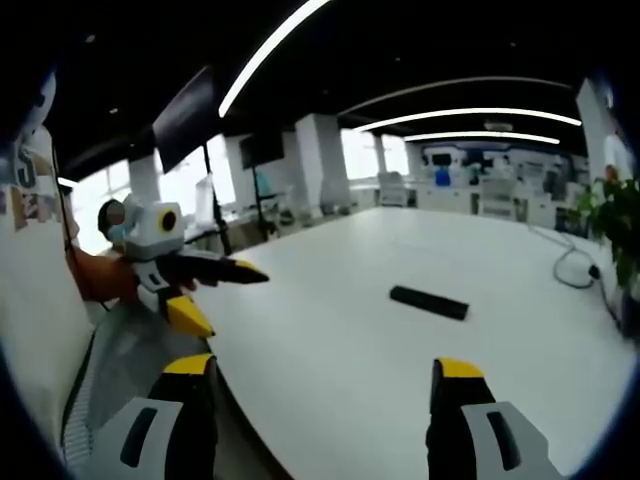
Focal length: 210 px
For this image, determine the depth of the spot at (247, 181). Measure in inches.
It's roughly 132.5 in from the lens.
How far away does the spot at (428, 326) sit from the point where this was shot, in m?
0.295 m from the camera.
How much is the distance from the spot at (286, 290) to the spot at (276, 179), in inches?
About 142.8 in, straight-line.
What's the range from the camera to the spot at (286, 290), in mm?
Somewhere near 475 mm.
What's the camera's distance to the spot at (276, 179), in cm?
Somewhere near 368.9 cm.
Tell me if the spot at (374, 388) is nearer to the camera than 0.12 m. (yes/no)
No.
